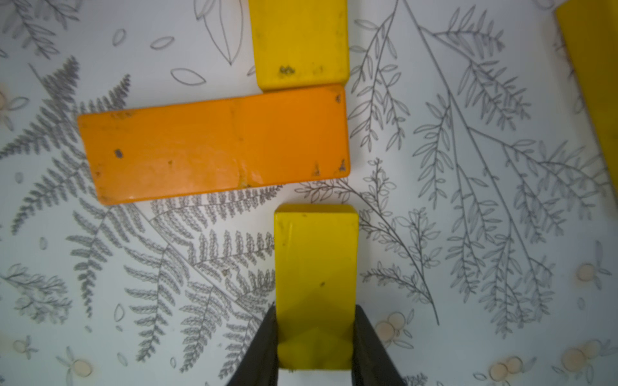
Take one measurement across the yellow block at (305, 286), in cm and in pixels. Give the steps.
Physical size: about 2.9 cm
Endpoints: (276, 286), (355, 286)
Size in the image = 355 - 276 = 79 px
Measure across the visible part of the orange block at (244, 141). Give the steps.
Physical size: about 8.4 cm
Endpoints: (88, 160), (346, 130)
Size in the image = sqrt((346 - 88)^2 + (160 - 130)^2) = 260 px
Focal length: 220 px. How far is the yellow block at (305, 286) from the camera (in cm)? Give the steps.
Depth = focal length * physical size / size in the image = 220 * 2.9 / 79 = 8.1 cm
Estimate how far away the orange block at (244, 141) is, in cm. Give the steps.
Depth = focal length * physical size / size in the image = 220 * 8.4 / 260 = 7.1 cm
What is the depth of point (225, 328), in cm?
9.7
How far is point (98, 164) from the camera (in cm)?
7.0
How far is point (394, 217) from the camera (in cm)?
9.0
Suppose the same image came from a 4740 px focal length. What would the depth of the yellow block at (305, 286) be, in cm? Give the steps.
Depth = focal length * physical size / size in the image = 4740 * 2.9 / 79 = 174.0 cm
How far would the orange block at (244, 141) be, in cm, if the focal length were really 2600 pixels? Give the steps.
Depth = focal length * physical size / size in the image = 2600 * 8.4 / 260 = 84.0 cm
